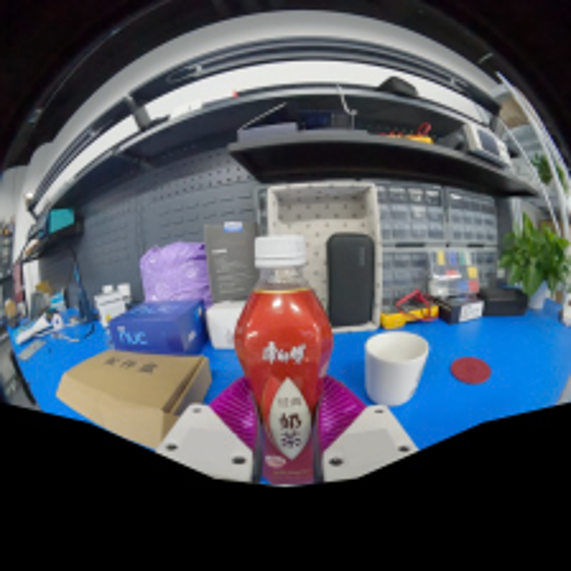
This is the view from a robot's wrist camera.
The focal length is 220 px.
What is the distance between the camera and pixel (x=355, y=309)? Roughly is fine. 51 cm, roughly.
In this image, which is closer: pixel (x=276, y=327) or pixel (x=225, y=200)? The closer one is pixel (x=276, y=327).
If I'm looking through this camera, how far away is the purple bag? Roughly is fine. Depth: 54 cm.
